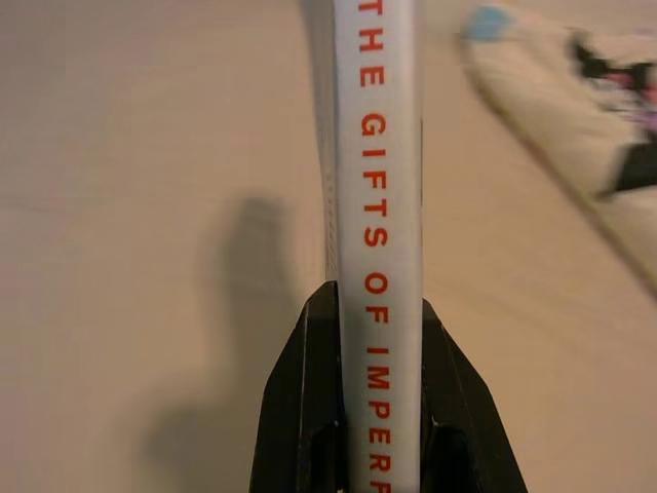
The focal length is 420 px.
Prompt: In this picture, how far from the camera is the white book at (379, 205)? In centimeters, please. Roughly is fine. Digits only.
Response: 6

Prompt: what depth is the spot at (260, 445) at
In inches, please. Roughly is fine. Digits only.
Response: 3

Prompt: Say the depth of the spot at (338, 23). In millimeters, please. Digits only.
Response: 64

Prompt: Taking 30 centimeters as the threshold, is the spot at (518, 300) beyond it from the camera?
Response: Yes.

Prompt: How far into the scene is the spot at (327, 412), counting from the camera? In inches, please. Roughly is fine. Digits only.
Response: 3

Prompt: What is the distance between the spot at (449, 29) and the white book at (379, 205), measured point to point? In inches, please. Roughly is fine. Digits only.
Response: 37

